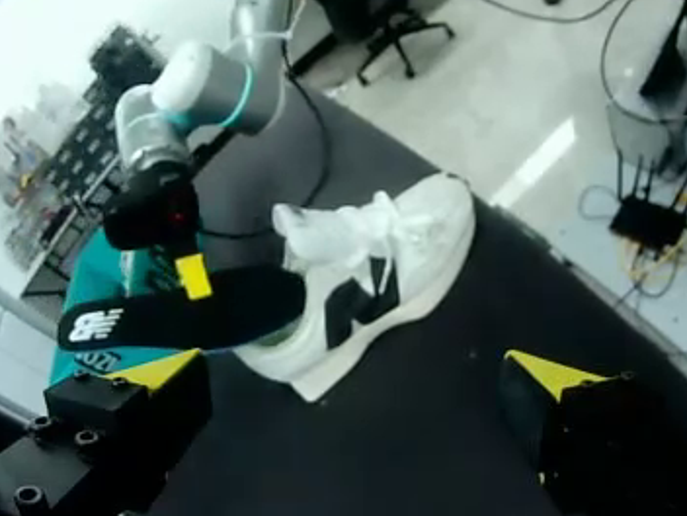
- farther from camera (the shoe near (403, 270) vs point (211, 165)): point (211, 165)
- depth reading for point (559, 294) (cm): 33.0
- depth diff point (100, 167) - point (303, 243) (cm): 226.7
- viewer distance to point (592, 208) (cm): 102.9
